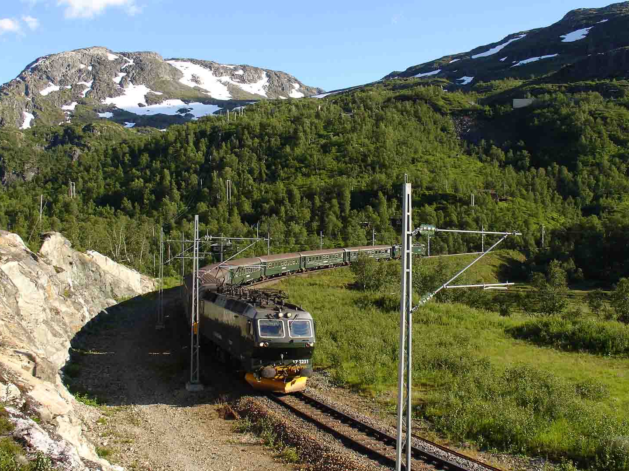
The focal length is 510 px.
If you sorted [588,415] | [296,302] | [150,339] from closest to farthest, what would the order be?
[588,415]
[150,339]
[296,302]

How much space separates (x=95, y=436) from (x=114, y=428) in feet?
3.49

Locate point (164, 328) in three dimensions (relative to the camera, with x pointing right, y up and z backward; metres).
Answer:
(-10.19, -6.29, -34.40)

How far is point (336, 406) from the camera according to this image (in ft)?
58.1

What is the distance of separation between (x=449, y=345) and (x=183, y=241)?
14712 mm

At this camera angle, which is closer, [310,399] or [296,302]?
[310,399]

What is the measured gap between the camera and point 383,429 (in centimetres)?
1540

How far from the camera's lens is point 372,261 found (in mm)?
52100

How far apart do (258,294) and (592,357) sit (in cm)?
1720

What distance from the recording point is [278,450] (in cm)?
1423

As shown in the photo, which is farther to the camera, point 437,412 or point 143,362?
point 143,362

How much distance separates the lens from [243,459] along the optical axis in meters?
13.7

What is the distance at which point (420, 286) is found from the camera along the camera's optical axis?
45574 millimetres

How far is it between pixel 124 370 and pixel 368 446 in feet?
45.8

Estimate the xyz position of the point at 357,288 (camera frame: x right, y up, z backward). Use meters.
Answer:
(4.26, -5.32, -50.99)

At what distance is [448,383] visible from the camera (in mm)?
20050

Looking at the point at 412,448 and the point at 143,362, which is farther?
the point at 143,362

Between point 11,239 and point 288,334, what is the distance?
25.3 m

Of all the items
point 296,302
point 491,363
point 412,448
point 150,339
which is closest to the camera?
point 412,448

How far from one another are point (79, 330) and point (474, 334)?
23719mm

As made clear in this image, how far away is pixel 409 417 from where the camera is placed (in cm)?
906

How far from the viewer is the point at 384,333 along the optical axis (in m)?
28.1

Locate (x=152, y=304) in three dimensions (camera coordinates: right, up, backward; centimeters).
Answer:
(-1494, -634, -4674)
